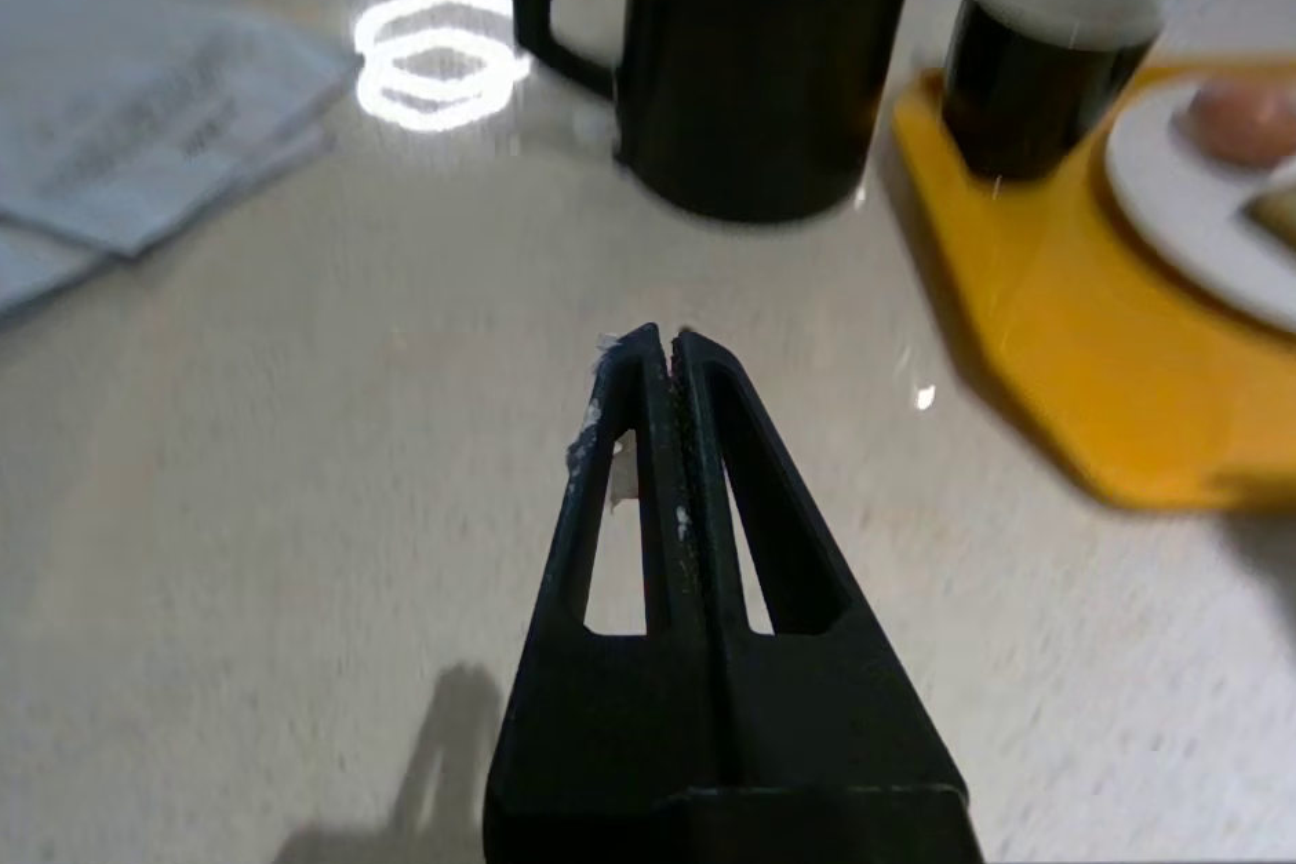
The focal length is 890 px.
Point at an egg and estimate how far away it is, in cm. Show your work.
Location: (1248, 127)
Opposite edges: (1237, 166), (1254, 81)
Size in pixels = sqrt((1254 - 1237)**2 + (166 - 81)**2) = 87 px
Real size ~ 4.4 cm
Distance from the camera = focal length * real size / size in pixels = 890 * 4.4 / 87 = 45.0 cm
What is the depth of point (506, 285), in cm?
43.5
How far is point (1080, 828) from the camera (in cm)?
29.1
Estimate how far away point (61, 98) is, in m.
0.52
